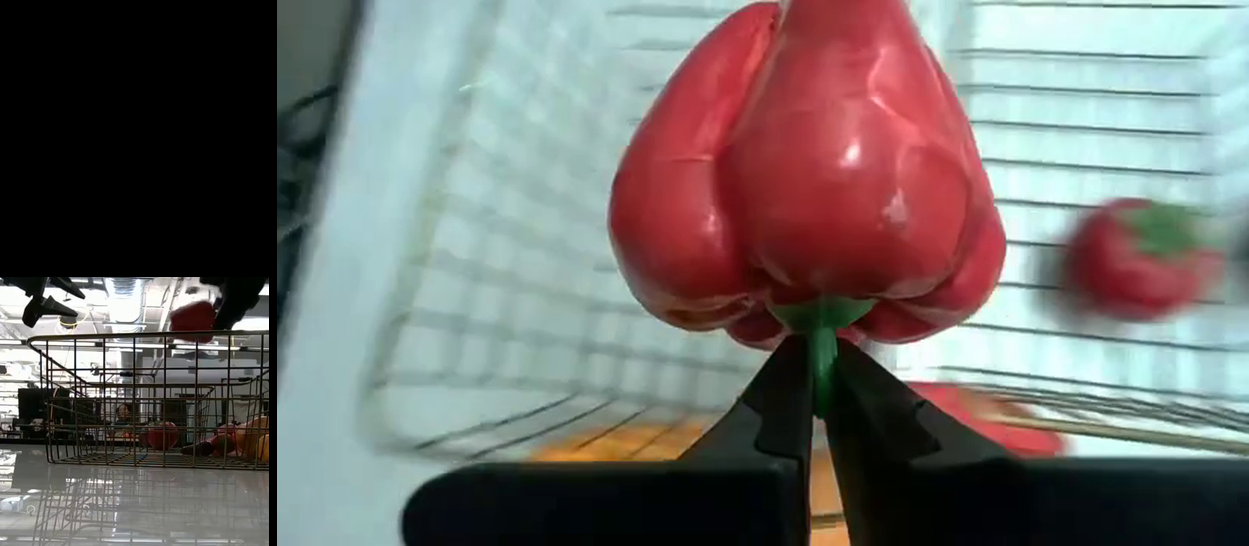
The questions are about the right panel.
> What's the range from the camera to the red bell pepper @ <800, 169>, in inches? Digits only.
3.1
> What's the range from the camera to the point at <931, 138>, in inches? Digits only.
3.3
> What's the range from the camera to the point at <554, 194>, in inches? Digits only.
14.4
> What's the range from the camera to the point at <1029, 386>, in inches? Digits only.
12.1
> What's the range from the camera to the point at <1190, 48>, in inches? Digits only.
13.9
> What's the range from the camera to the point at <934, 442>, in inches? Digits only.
2.4
